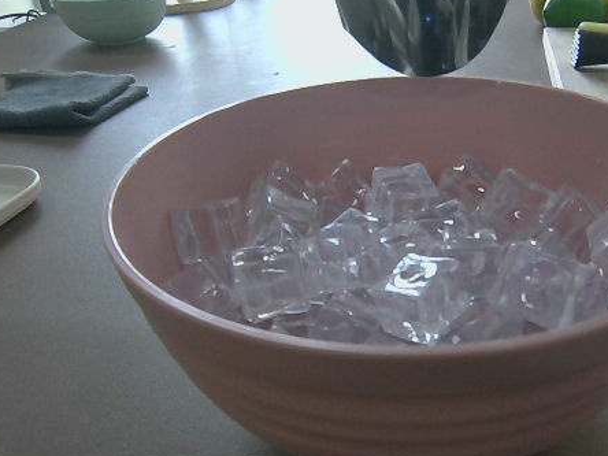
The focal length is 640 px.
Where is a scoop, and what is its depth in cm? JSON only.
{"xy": [422, 8], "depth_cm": 25.2}
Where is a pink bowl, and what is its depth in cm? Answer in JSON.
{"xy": [462, 410], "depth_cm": 15.0}
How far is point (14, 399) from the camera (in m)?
0.267
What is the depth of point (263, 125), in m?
0.285
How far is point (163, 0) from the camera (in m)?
0.759
